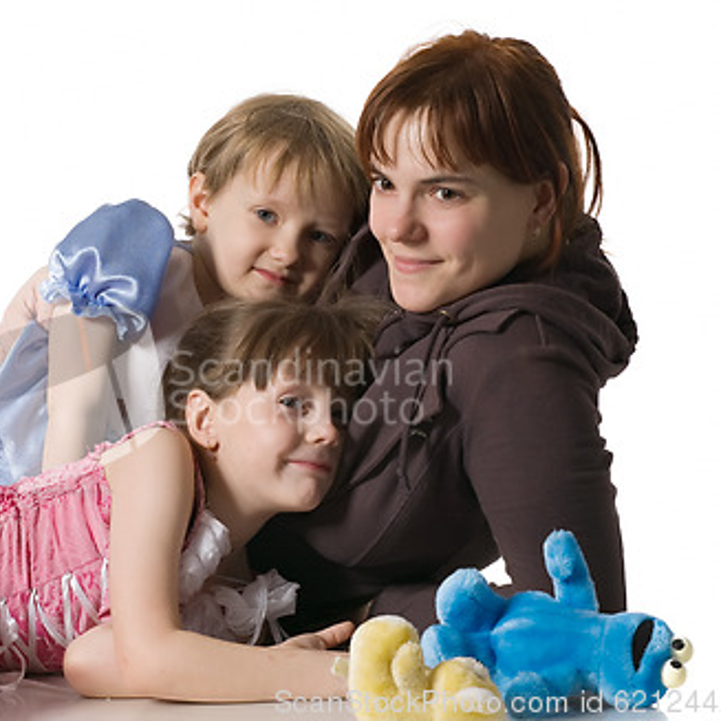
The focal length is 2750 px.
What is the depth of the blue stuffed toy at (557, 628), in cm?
236.8
